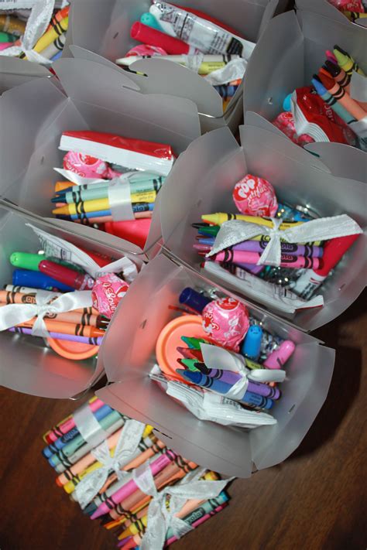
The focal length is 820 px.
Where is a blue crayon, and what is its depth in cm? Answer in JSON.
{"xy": [225, 389], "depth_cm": 62.1}
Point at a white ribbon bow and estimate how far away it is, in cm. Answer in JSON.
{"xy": [287, 234], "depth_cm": 63.3}
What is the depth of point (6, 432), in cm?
74.0
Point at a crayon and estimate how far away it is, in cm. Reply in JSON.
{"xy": [282, 247], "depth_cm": 63.3}
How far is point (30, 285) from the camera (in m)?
0.679
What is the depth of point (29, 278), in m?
0.677
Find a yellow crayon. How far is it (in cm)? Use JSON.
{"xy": [101, 204], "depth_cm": 65.9}
